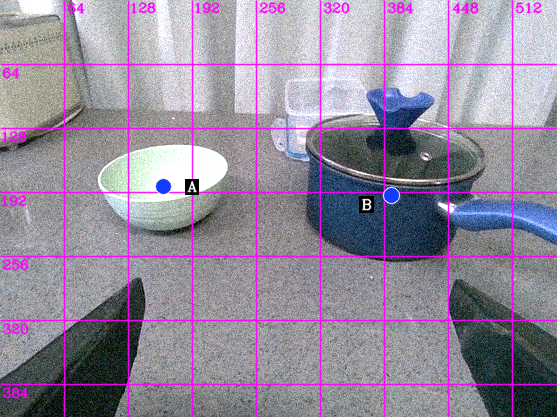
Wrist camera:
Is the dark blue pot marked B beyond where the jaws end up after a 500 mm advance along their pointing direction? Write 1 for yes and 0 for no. 0
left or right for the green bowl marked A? Should be left.
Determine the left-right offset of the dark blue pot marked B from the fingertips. It's 100 mm to the right.
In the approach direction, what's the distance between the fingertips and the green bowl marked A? Around 318 mm to go.
